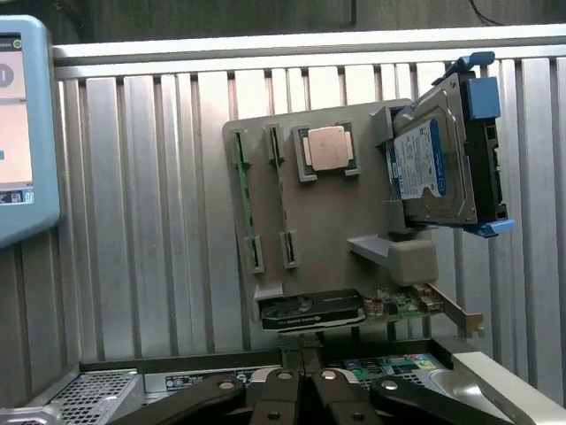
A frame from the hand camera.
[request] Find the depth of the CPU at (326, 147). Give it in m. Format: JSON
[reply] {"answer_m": 0.356}
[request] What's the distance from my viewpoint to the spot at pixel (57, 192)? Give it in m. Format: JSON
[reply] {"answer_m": 0.346}
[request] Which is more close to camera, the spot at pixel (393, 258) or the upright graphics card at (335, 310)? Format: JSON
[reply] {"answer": "spot at pixel (393, 258)"}
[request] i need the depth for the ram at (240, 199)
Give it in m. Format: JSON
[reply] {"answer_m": 0.370}
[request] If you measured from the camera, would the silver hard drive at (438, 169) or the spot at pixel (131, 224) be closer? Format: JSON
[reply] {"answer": "silver hard drive at (438, 169)"}
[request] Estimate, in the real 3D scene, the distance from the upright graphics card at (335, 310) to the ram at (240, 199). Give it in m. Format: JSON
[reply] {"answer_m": 0.151}
